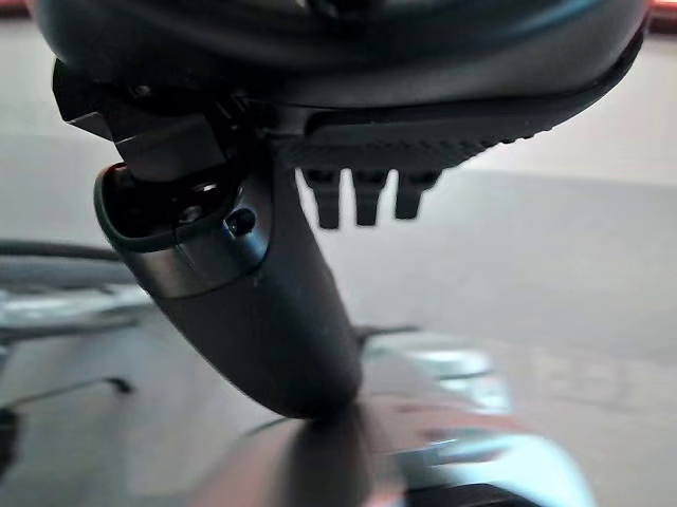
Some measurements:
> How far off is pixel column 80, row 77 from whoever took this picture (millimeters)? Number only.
43
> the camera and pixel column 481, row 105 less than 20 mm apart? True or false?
False.
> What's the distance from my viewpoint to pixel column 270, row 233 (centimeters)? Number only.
5.6
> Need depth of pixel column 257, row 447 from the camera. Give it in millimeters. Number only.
105
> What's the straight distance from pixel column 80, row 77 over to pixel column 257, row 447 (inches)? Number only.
4.2
